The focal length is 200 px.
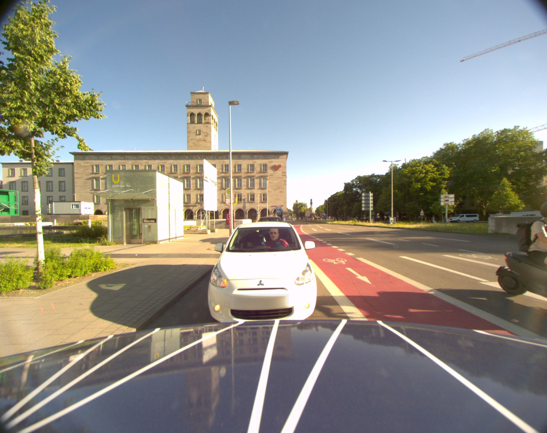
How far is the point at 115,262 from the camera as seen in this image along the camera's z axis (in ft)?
23.9

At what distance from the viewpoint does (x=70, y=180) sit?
59.9 meters

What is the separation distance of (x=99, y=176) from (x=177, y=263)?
67.2 m

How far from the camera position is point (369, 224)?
1123 inches

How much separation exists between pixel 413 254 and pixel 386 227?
16.9 m

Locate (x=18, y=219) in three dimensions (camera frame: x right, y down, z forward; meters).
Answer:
(-54.56, 0.73, 43.76)

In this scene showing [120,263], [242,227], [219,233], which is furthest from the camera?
[242,227]

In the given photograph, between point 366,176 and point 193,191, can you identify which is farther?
point 366,176

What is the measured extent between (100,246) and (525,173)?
84.7 meters

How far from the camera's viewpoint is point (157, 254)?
8.79 meters

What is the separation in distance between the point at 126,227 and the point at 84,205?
158 ft

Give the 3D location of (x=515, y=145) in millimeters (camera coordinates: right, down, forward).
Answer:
(63830, -18609, 51299)

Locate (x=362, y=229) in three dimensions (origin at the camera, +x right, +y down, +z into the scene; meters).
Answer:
(10.34, 1.48, 22.83)

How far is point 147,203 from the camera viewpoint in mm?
11460

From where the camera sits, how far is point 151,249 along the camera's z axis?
414 inches

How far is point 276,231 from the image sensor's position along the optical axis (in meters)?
4.25

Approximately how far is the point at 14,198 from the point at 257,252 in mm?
76782

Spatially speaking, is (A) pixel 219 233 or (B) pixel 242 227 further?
(B) pixel 242 227

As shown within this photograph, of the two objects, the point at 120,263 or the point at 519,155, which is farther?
the point at 519,155

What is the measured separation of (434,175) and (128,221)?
226 ft

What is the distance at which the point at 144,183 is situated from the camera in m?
11.5

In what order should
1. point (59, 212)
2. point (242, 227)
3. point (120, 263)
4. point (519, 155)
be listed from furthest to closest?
point (519, 155), point (59, 212), point (242, 227), point (120, 263)

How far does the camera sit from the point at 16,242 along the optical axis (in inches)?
480
